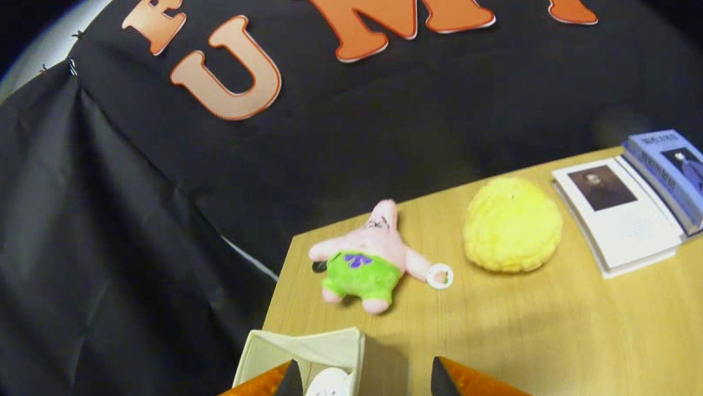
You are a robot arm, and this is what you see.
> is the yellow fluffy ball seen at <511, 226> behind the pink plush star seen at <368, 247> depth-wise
no
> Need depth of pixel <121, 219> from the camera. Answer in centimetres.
Roughly 78.6 cm.
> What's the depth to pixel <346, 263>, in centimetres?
Roughly 53.5 cm from the viewpoint.
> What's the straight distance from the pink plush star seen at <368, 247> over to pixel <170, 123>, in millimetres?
Looks like 871 mm.
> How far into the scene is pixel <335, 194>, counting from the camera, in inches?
37.7 in from the camera.
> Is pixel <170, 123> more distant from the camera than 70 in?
no
